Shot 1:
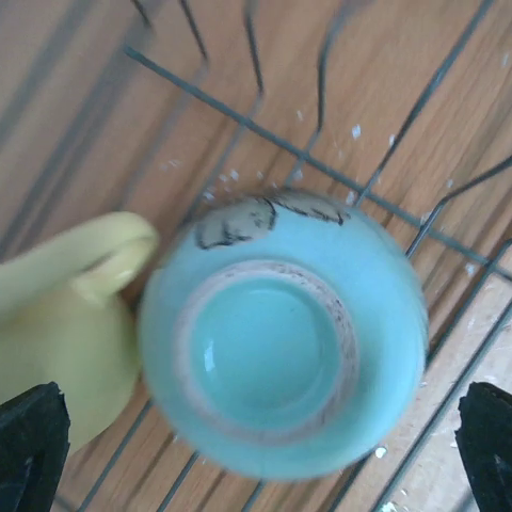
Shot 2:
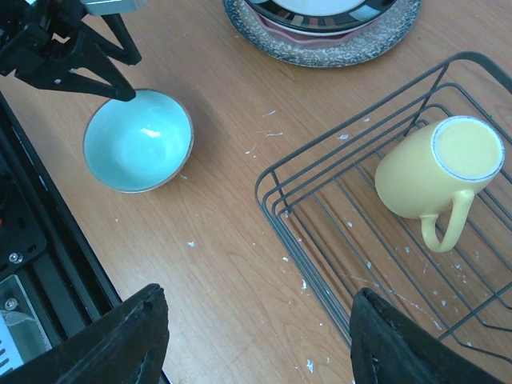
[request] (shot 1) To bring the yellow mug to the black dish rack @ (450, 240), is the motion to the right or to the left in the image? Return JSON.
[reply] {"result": "right"}
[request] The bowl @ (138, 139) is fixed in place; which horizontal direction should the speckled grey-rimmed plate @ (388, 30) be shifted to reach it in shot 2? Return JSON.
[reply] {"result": "left"}
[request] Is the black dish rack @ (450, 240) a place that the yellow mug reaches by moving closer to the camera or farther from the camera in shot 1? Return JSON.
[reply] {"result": "farther"}
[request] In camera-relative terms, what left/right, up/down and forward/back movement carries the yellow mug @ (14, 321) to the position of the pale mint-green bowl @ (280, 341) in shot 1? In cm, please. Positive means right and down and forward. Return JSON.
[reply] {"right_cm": 7.5, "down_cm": 0.6, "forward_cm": 0.3}
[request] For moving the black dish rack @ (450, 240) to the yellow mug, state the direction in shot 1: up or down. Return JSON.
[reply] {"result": "down"}
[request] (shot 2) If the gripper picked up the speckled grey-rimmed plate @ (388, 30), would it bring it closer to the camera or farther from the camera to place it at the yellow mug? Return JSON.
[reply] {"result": "closer"}
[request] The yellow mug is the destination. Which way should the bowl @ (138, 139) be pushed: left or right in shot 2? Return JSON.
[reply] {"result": "right"}
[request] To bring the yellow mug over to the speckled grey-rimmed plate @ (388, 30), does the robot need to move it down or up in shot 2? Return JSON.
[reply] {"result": "up"}
